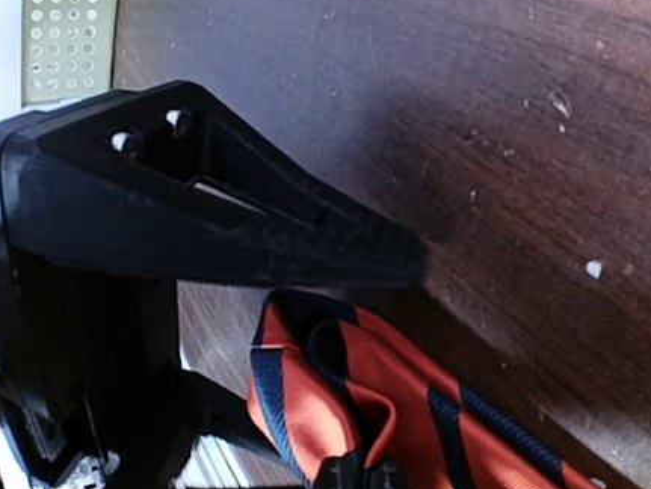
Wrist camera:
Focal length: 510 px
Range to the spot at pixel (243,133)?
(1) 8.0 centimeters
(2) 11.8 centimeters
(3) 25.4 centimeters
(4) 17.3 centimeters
2
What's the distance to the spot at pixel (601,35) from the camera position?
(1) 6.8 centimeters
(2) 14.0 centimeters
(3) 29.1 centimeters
1
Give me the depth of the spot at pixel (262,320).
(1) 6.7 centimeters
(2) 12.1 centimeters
2
